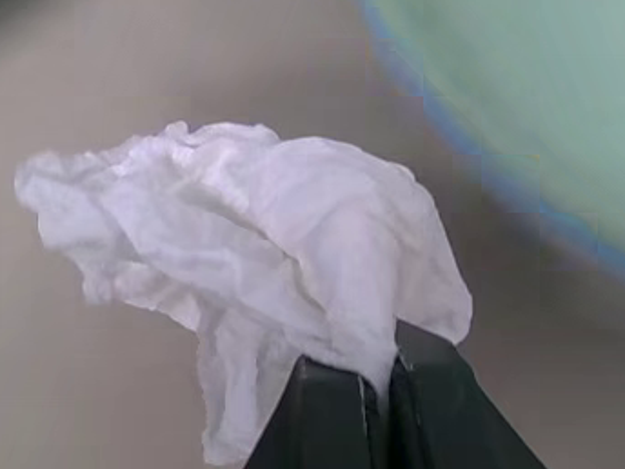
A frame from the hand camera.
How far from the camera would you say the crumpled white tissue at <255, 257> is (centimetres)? 9.1 cm
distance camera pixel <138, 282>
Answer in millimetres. 102 mm
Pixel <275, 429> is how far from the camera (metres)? 0.072 m
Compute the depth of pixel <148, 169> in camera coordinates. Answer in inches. 4.2 in
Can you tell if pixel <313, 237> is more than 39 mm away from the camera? Yes
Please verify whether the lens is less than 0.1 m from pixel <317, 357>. Yes
